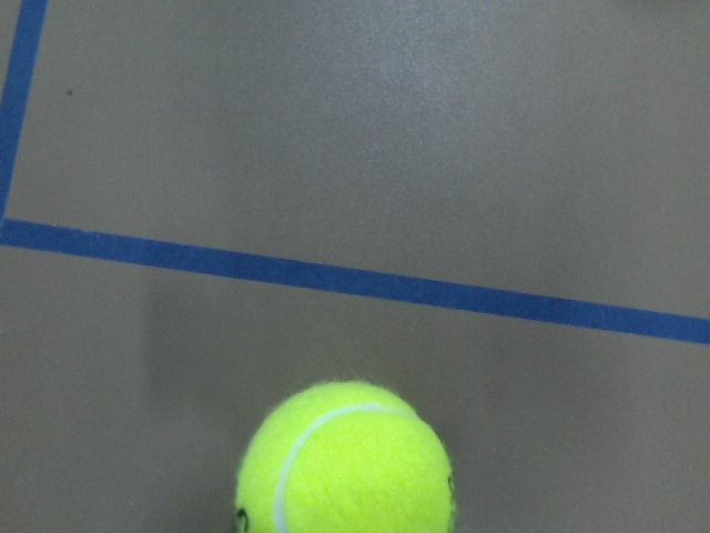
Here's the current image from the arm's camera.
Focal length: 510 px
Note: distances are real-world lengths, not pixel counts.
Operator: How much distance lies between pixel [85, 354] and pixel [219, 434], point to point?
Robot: They're about 5.9 cm apart.
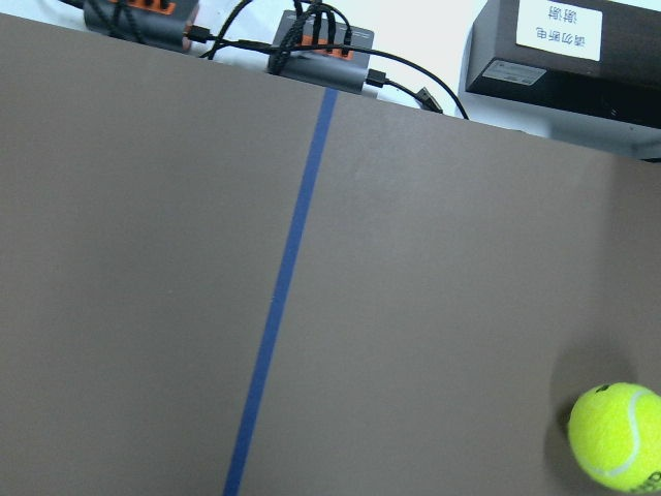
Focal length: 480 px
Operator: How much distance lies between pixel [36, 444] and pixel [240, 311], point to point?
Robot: They're about 15.9 cm apart.
